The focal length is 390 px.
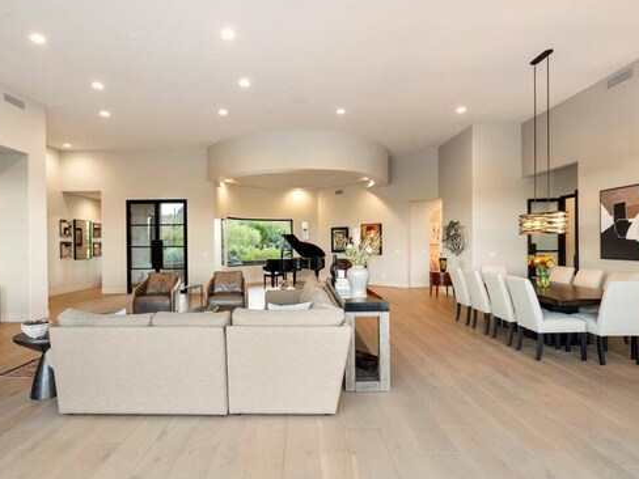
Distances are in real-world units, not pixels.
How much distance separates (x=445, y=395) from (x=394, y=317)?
3.75 metres

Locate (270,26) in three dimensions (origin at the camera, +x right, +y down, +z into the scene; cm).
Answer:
(-58, -247, 452)

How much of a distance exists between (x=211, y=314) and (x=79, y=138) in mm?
8002

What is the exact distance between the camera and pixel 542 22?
4.70 meters

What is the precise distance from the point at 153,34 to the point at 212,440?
4.50 meters

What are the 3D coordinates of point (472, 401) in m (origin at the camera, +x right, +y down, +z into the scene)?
(1.35, 1.44, 3.52)

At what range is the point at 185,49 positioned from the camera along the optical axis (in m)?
4.95

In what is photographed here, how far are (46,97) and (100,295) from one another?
17.6 ft

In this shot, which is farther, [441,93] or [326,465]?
[441,93]

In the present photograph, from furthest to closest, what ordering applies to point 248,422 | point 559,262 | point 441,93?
point 559,262 > point 441,93 > point 248,422

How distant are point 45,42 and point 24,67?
982 mm

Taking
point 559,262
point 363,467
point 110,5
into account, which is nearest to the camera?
point 363,467

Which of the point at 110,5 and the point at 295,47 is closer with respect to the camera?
the point at 110,5

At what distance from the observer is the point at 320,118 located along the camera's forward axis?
7.93m

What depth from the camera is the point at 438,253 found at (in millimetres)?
14151

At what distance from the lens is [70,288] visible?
10.3m

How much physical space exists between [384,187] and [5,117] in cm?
928

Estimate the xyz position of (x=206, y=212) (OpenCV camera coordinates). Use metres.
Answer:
(-3.08, -0.72, 10.27)

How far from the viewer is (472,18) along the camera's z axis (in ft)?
14.9

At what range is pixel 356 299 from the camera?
3.94 meters

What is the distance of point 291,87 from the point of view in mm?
6292

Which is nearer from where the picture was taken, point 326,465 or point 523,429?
point 326,465

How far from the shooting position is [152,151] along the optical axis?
10.2 m
